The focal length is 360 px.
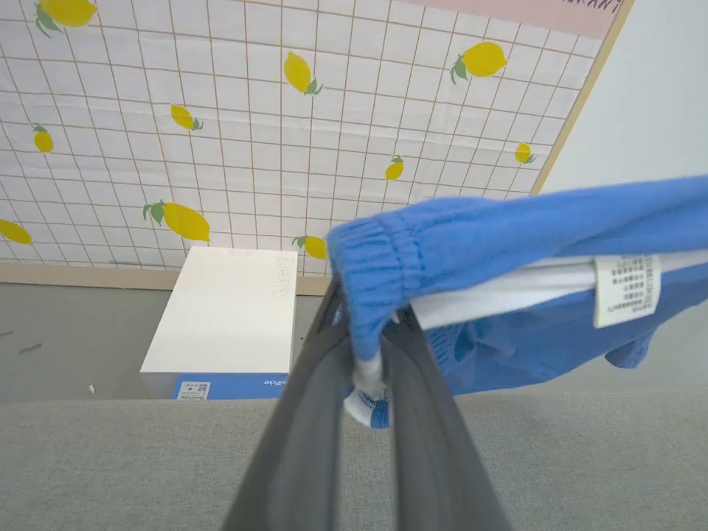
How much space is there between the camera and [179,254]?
733mm

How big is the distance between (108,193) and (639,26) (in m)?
1.033

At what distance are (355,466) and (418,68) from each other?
20.66 inches

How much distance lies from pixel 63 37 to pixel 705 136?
51.02 inches

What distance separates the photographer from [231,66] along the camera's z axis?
502mm

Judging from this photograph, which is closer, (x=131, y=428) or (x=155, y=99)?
(x=131, y=428)

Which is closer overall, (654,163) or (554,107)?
(554,107)

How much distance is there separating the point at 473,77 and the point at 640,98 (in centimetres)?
48.6

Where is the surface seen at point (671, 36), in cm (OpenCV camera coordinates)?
(62.5, -45.0, 66.1)

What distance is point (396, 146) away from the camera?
2.005ft

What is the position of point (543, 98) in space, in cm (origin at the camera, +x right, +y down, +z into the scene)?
(31.3, -27.6, 57.7)

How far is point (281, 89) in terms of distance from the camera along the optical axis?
1.742 feet

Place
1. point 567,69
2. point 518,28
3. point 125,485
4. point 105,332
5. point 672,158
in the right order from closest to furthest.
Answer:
point 125,485 → point 518,28 → point 567,69 → point 105,332 → point 672,158

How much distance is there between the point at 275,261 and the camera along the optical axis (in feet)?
2.390

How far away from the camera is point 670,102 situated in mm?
758

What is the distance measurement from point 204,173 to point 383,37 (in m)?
0.363

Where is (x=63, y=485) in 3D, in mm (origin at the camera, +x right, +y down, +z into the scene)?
(-200, 152, 241)

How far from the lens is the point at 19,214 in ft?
2.074

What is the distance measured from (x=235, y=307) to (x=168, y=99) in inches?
13.66

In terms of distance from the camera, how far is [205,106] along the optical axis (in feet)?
1.757

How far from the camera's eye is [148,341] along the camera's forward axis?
0.704 metres

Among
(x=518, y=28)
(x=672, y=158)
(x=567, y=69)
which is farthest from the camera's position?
(x=672, y=158)

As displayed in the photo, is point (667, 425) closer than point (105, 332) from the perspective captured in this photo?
Yes
